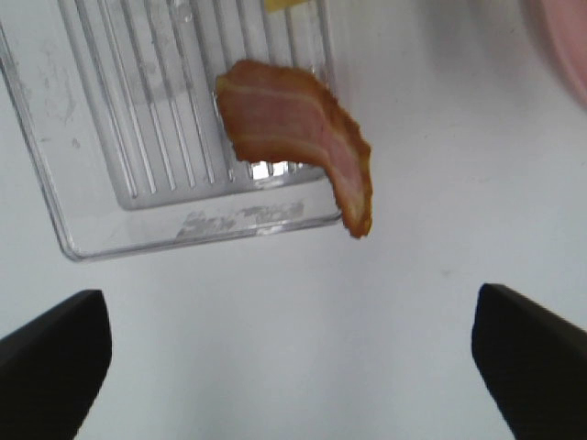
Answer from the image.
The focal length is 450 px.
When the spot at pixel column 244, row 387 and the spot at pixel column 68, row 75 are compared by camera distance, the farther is the spot at pixel column 244, row 387.
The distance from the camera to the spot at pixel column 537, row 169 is 9.3 inches.
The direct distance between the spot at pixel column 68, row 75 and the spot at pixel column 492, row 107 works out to 8.5 inches.
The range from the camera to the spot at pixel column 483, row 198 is 9.6 inches.
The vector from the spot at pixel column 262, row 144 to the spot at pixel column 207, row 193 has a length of 1.7 inches.
